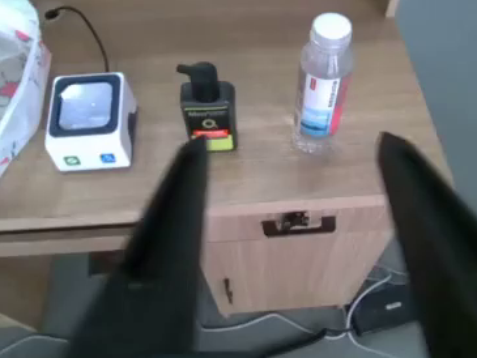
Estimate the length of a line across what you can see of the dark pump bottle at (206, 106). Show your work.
Real size ≈ 6.2 cm
Endpoints: (182, 109), (234, 104)
Size in pixels = √((234 − 182)² + (109 − 104)²) = 52 px
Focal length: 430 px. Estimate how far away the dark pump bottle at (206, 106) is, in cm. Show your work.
Depth = focal length × real size ÷ size in pixels = 430 × 6.2 ÷ 52 = 51.3 cm
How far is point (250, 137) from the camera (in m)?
0.597
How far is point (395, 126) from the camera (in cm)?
61.0
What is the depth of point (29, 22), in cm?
56.5
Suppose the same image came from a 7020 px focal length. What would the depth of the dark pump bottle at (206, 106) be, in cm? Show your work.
Depth = focal length × real size ÷ size in pixels = 7020 × 6.2 ÷ 52 = 837.0 cm
